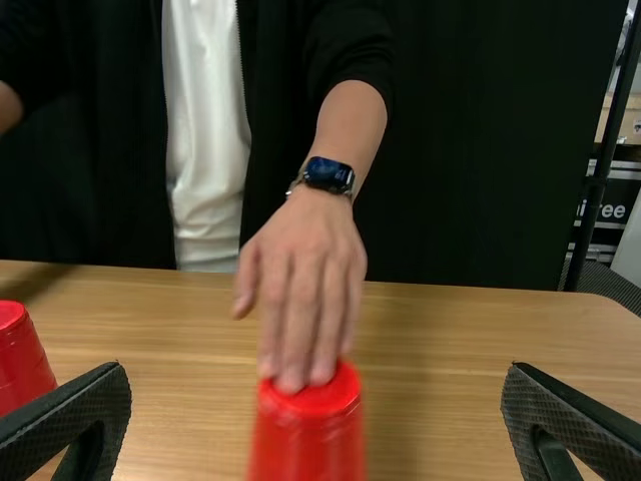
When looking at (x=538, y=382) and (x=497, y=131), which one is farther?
(x=497, y=131)

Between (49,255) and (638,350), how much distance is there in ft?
3.17

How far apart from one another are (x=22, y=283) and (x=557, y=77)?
107.2 centimetres

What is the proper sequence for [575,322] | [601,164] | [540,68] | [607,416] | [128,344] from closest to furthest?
[607,416], [128,344], [575,322], [540,68], [601,164]

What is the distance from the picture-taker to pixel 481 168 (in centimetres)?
86.9

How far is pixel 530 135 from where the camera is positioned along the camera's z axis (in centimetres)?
85.0

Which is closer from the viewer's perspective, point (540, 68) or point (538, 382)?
point (538, 382)

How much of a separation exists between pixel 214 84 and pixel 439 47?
475 mm

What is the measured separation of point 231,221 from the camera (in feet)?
2.24

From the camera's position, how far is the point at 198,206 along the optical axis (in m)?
0.66

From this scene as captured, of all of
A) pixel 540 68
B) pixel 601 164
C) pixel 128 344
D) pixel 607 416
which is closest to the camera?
pixel 607 416

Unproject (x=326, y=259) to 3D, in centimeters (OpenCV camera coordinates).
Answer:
(0.8, 1.1, 26.5)

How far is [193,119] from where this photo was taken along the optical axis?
603 millimetres

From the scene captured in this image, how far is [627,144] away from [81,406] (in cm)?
264.6

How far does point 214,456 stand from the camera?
0.31 m

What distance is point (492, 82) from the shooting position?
81.3cm

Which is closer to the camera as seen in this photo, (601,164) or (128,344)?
(128,344)

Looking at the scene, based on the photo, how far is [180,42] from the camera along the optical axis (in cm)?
56.0

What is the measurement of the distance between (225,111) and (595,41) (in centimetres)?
78.0

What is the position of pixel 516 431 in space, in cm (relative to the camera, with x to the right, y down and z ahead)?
(4.6, 4.3, 8.8)

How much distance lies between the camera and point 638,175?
78.21 inches

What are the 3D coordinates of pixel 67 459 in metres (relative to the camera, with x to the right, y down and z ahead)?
(-0.052, 0.046, 0.082)

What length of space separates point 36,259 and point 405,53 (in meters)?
0.84
